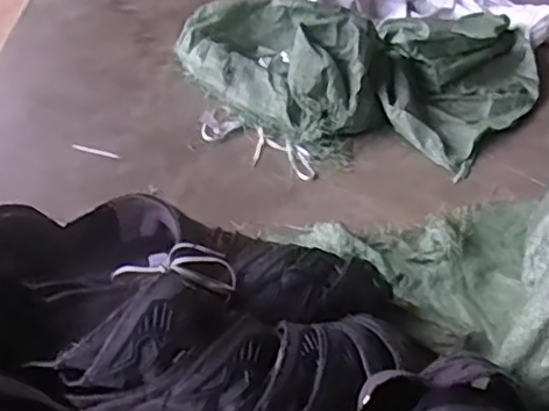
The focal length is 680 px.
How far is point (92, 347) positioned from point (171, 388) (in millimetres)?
97

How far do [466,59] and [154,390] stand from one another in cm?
109.2

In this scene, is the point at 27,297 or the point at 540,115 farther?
the point at 540,115

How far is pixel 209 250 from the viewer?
88.2 centimetres

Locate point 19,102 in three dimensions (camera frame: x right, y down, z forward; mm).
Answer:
(-571, -230, 1510)

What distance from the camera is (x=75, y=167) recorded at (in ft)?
4.457

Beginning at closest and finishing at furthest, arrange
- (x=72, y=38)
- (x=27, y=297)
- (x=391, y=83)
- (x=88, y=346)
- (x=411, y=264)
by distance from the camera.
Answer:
(x=88, y=346) < (x=27, y=297) < (x=411, y=264) < (x=391, y=83) < (x=72, y=38)

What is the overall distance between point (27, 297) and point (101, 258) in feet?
0.389

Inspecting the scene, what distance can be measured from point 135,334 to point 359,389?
25.5 cm

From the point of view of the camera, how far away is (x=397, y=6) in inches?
73.95

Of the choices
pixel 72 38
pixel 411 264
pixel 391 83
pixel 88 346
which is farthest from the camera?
pixel 72 38

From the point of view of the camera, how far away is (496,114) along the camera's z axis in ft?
4.713

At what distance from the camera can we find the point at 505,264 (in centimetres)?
110.6

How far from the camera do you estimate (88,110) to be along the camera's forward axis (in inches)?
59.34

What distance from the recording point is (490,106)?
145.6 cm

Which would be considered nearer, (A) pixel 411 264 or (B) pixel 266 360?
(B) pixel 266 360

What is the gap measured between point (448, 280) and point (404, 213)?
0.192 metres

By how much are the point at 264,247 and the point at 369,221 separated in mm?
308

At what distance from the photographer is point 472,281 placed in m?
1.073

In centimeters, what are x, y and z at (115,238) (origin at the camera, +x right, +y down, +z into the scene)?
(-23.0, 4.8, 98.0)

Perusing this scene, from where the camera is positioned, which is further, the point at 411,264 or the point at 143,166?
the point at 143,166

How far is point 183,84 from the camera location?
5.248 ft

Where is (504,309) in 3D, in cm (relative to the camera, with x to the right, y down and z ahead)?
(34.3, 15.5, 102.8)
